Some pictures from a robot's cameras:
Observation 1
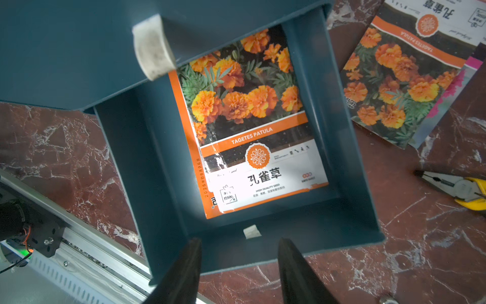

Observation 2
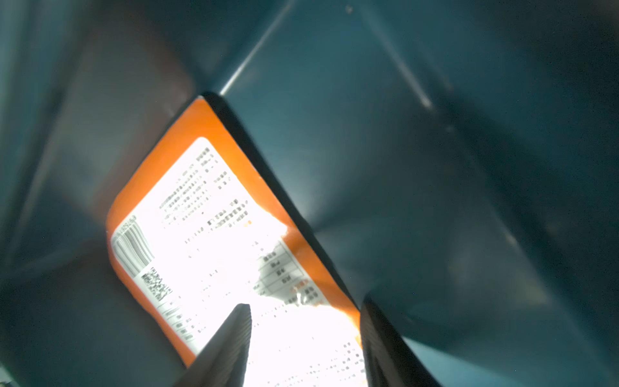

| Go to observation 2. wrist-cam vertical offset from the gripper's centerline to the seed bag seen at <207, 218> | up: 31 mm |
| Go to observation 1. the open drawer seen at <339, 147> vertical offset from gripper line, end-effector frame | up: 26 mm |
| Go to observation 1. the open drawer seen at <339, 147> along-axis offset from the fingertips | 65 mm |
